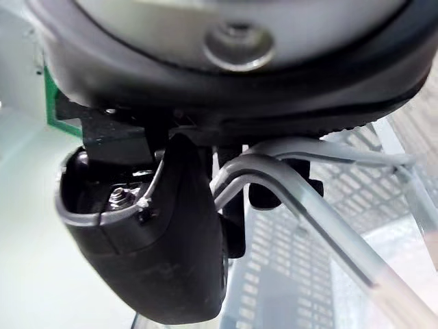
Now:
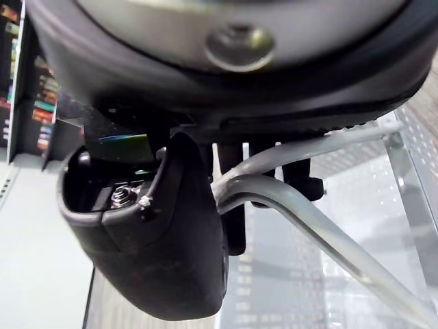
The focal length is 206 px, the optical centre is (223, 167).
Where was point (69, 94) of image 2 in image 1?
on the gripper
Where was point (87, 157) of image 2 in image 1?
on the gripper
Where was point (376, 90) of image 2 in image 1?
on the gripper
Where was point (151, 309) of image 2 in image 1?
on the gripper
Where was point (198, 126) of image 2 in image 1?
on the gripper
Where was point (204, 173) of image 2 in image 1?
on the gripper
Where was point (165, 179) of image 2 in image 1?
on the gripper
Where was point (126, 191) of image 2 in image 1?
on the gripper
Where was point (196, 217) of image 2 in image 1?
on the gripper
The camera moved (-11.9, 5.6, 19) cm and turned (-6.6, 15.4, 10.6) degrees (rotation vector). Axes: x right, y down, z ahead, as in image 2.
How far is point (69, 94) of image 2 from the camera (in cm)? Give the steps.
Same point in image 1: it moves with the camera, so can't triangulate
Depth by eye ≈ 5.7 cm
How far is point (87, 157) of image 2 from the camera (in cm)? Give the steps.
Same point in image 1: it moves with the camera, so can't triangulate
Depth by eye ≈ 5.9 cm
